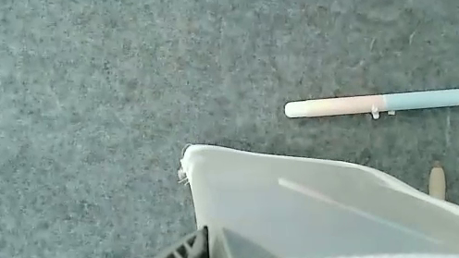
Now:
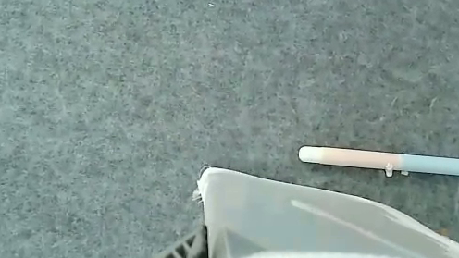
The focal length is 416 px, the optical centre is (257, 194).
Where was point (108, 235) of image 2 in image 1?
[118, 215]
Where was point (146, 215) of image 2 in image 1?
[150, 192]
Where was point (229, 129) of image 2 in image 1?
[215, 98]
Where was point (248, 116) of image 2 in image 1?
[231, 82]
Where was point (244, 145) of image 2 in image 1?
[232, 111]
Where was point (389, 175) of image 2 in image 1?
[376, 117]
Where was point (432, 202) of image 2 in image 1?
[423, 137]
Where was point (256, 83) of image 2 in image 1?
[235, 49]
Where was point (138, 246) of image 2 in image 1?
[147, 221]
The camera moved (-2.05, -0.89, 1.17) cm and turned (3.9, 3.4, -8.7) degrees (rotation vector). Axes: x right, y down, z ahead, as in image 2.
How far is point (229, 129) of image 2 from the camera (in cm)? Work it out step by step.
Match in image 1: (215, 98)
Lens distortion: small
Corrected for the turn = (215, 98) rotated by (-3.9, -3.4, 8.7) degrees = (204, 120)
Disparity in x = 204 - 229 = -25 px
Pixels from centre = 204 - 257 = -53 px
Depth = (focal length * move right - pixels from centre * move ahead) / disparity = (416 * (-2.05) - (-53) * 1.17) / (-25) = (-852.8 - (-62.01)) / (-25) = -790.79 / (-25) = 31.6 cm
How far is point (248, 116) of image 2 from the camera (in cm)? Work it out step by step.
Match in image 1: (231, 82)
Lens distortion: small
Corrected for the turn = (231, 82) rotated by (-3.9, -3.4, 8.7) degrees = (222, 107)
Disparity in x = 222 - 248 = -26 px
Pixels from centre = 222 - 257 = -35 px
Depth = (focal length * move right - pixels from centre * move ahead) / disparity = (416 * (-2.05) - (-35) * 1.17) / (-26) = (-852.8 - (-40.95)) / (-26) = -811.85 / (-26) = 31.2 cm
